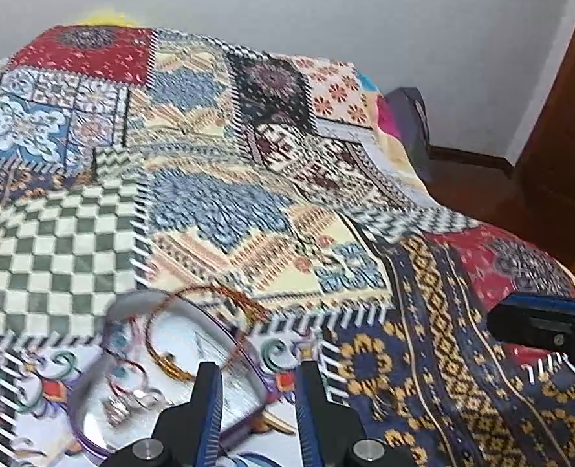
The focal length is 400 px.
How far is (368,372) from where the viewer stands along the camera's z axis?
0.828ft

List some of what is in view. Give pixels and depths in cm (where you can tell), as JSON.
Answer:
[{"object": "patchwork bedspread", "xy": [195, 220], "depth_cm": 28.2}, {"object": "red-gold bangle", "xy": [195, 324]}]

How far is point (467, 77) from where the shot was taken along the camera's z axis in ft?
5.518

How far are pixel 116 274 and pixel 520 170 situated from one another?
7.585 feet

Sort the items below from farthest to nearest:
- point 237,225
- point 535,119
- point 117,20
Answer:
point 535,119 → point 117,20 → point 237,225

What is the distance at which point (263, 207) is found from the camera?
318 mm

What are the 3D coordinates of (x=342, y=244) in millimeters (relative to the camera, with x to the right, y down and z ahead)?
(44, 9, 315)

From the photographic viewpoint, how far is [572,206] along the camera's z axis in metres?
1.615

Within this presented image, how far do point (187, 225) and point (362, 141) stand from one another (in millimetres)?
510

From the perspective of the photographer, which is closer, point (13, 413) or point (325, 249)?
point (13, 413)

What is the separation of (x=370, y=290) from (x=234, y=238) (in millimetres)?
104

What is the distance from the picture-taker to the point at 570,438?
0.629 ft

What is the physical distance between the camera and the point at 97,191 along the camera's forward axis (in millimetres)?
290

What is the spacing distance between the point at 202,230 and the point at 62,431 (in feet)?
0.537

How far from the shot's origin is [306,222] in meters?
0.322

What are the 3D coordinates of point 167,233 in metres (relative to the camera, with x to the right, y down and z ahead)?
(-0.083, -0.001, 0.267)

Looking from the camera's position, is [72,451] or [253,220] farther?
[253,220]

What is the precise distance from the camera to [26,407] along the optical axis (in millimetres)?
169
